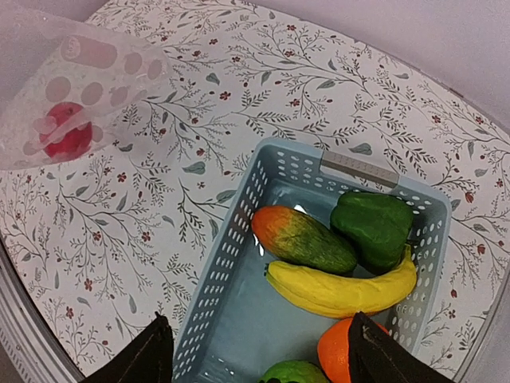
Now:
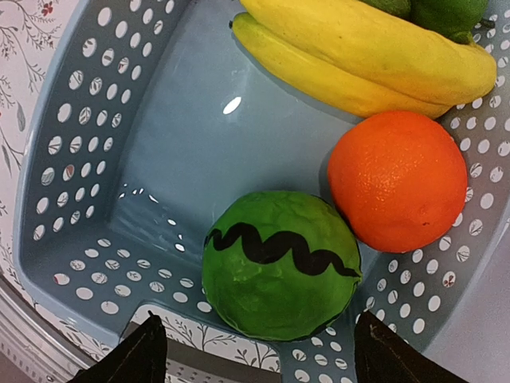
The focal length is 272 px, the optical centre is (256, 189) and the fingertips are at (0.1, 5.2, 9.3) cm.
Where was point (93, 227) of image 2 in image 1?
[189, 376]
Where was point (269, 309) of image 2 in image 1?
out of view
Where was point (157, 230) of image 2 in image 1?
[226, 379]
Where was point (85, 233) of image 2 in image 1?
[186, 378]
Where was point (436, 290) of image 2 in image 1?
out of view
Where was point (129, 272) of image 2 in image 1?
out of view
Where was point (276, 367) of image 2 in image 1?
out of view
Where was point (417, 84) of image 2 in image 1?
[355, 310]
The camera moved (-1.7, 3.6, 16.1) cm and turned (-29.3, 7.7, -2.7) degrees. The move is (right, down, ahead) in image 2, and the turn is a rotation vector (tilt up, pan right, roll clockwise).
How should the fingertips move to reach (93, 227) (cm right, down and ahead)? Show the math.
Same point in image 1: (189, 376)
Lens distortion: too large to triangulate
Estimated depth ≈ 15.4 cm
Right of the camera ≈ -10.6 cm
Down from the camera ≈ 2.5 cm
Offset = (right, down, depth) − fingertips = (-10.6, 2.5, 15.4) − (0.1, 5.2, 9.3) = (-10.7, -2.7, 6.1) cm
Would the fingertips close on that exact spot? no
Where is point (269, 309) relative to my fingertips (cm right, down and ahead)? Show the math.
Same point in image 1: out of view, so can't triangulate
Estimated depth ≈ 10.3 cm
Right of the camera ≈ 0.6 cm
Down from the camera ≈ 4.9 cm
Offset = (right, down, depth) − fingertips = (0.6, 4.9, 10.3) − (0.1, 5.2, 9.3) = (0.5, -0.3, 1.0) cm
Would the fingertips close on that exact spot? maybe
